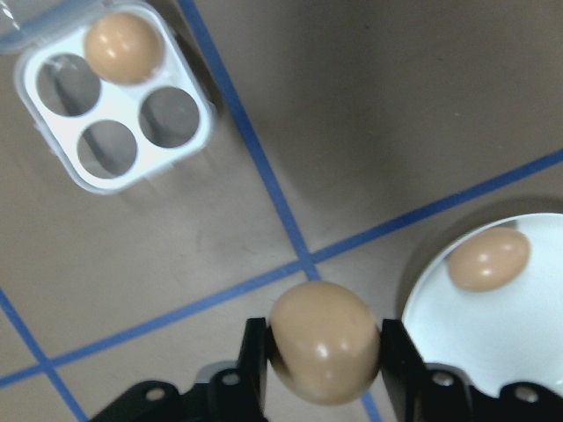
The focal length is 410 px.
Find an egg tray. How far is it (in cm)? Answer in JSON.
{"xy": [114, 135], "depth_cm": 28.3}
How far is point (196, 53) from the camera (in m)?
0.277
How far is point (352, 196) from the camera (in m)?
0.304
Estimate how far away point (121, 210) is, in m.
0.308
